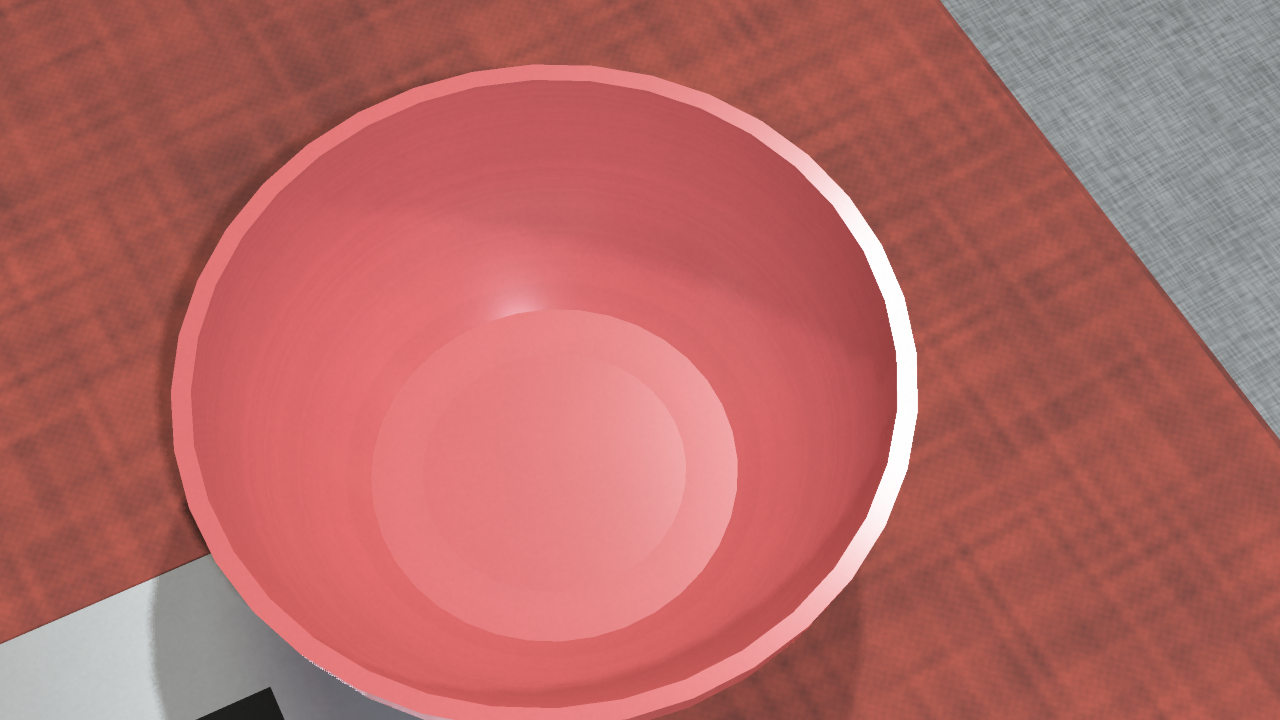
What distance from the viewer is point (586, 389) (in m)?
0.400

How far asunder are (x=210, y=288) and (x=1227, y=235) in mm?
881

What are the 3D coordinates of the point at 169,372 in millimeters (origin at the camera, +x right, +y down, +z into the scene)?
(-80, 2, 410)

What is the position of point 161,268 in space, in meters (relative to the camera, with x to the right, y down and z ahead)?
(-0.083, -0.016, 0.419)

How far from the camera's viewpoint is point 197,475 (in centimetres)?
35.6

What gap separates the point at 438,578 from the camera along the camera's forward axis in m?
0.384

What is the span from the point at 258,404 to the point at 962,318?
120 millimetres

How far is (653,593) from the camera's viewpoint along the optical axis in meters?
0.383

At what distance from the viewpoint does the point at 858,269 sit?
375 mm

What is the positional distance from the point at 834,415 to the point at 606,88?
0.210ft

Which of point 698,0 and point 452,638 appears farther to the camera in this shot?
point 698,0

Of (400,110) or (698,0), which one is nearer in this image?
(400,110)

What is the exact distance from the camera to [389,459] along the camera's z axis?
0.394 metres

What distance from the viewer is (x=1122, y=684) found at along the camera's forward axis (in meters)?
0.382

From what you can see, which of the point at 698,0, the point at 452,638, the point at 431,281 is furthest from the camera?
the point at 698,0

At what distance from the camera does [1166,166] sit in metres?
1.195

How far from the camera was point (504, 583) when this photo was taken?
0.384 meters

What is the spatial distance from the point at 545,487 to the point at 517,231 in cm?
4.4

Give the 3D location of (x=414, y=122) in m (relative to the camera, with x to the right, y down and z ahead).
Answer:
(-0.036, -0.038, 0.388)

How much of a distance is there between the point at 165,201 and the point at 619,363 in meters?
0.089

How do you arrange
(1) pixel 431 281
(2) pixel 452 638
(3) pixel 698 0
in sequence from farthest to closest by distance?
(3) pixel 698 0, (1) pixel 431 281, (2) pixel 452 638

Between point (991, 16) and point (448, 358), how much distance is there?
2.887 feet

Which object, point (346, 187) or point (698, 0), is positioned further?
point (698, 0)
